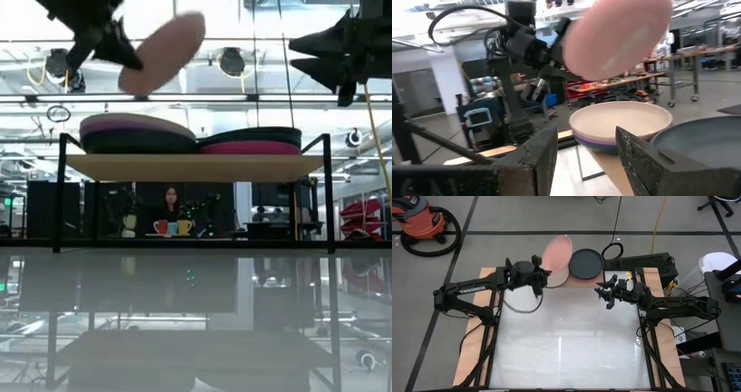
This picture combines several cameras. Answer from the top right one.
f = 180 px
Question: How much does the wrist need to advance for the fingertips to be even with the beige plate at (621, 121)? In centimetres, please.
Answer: Roughly 29.4 cm

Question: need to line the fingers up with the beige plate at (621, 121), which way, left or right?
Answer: Right

